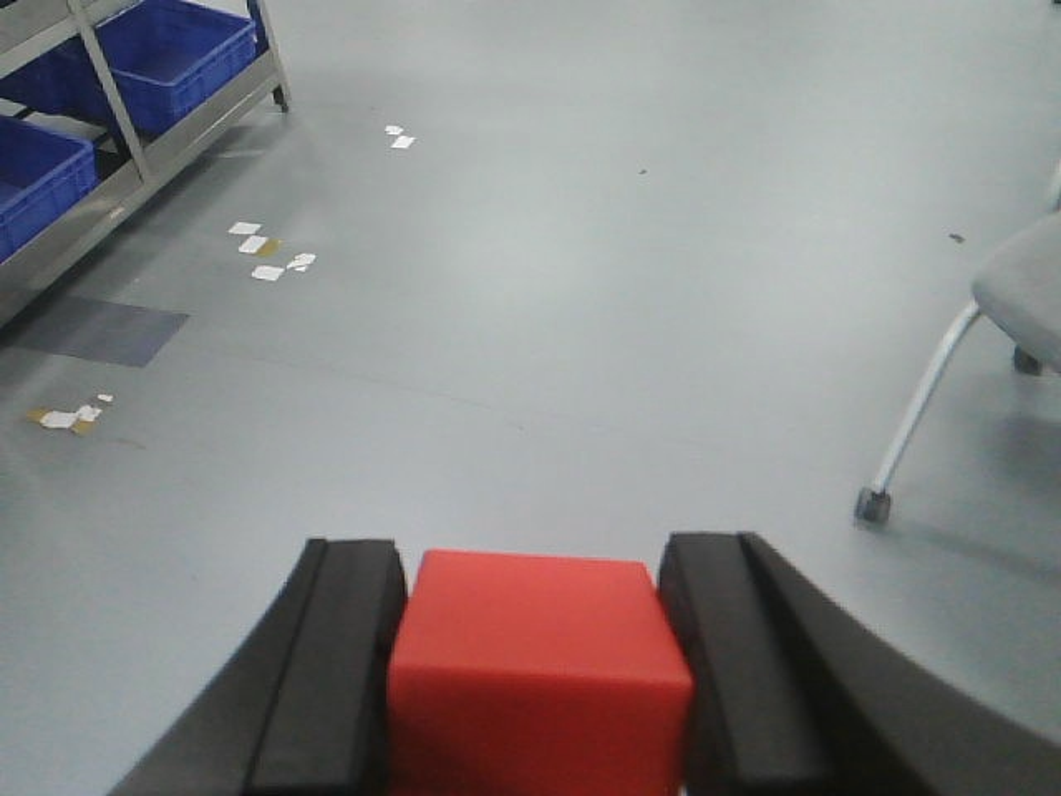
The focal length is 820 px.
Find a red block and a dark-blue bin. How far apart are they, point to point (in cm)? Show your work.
Red block: pixel (542, 680), depth ≈ 9.4 cm
Dark-blue bin: pixel (45, 165), depth ≈ 177.6 cm
Difference in the image plane ≈ 113.4 cm
Depth difference = 177.6 - 9.4 = 168.2 cm
Distance = √(difference in the image plane² + depth difference²) = √(113.4² + 168.2²) = 202.9 cm
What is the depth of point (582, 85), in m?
2.398
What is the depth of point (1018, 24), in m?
2.497
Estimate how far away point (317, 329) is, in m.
1.670
